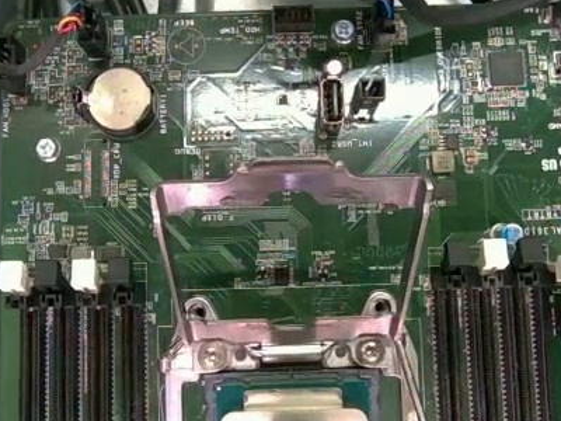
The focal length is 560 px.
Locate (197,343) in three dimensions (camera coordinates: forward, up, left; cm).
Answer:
(16.3, -3.9, 2.5)

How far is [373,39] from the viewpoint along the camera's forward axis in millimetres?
181

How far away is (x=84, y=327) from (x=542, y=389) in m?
0.14

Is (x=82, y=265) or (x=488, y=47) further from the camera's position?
(x=488, y=47)

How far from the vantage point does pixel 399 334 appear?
166mm

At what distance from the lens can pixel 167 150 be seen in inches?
6.89

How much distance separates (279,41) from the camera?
0.18 meters

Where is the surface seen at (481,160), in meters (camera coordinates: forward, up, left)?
(0.176, 0.016, -0.063)

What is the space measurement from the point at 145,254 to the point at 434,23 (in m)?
0.11

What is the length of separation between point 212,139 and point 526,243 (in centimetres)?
9.7

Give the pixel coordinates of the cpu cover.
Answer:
(292, 188)

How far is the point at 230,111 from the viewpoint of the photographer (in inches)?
6.97

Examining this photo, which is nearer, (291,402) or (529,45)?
(291,402)

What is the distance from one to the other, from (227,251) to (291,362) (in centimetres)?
3.8

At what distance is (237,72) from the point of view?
17.9cm

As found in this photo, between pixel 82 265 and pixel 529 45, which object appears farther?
pixel 529 45

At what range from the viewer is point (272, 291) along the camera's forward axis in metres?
0.17

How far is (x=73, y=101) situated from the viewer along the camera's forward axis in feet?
0.57
